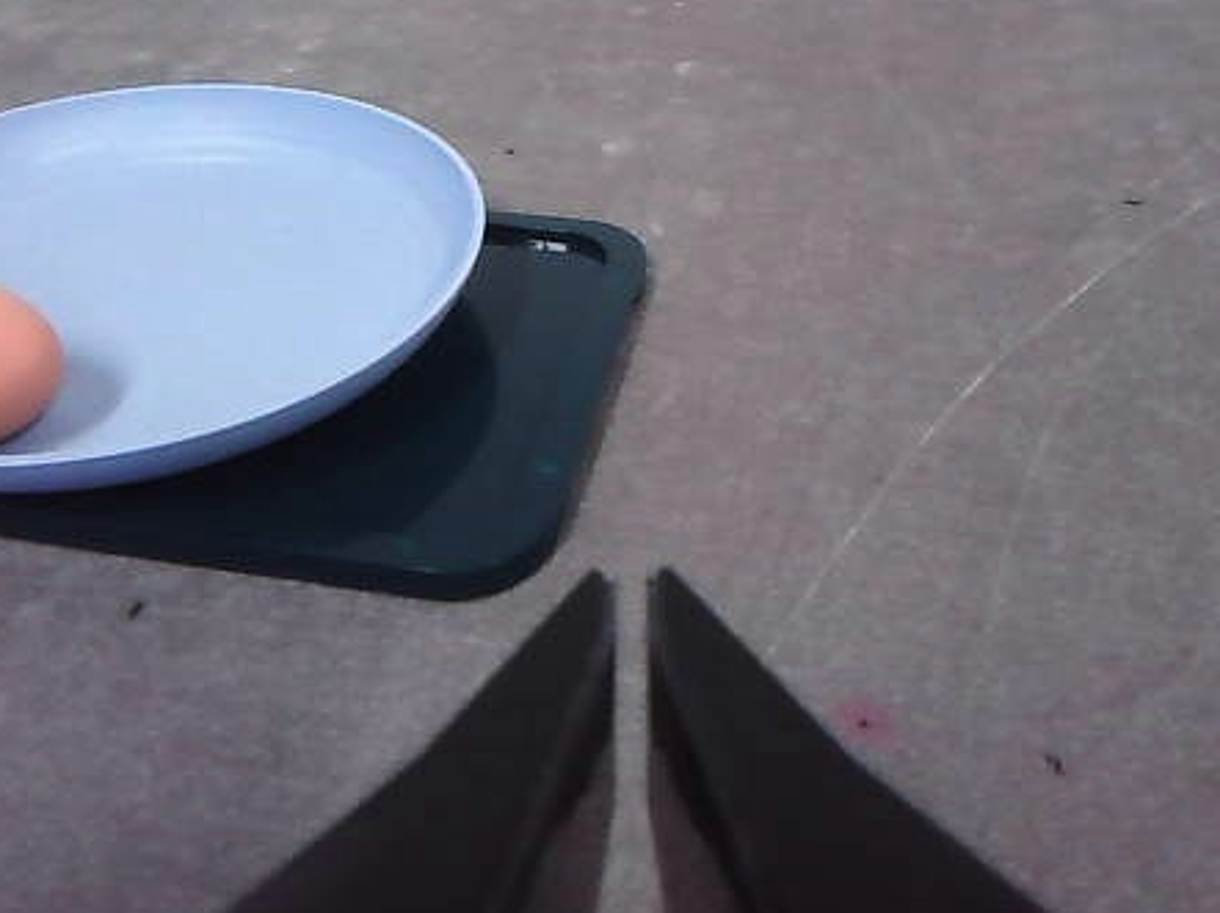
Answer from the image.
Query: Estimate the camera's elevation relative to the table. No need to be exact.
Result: About 21 centimeters
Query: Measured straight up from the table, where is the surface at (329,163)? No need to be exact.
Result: About 2 centimeters
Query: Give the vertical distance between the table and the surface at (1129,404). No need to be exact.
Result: About 0 centimeters
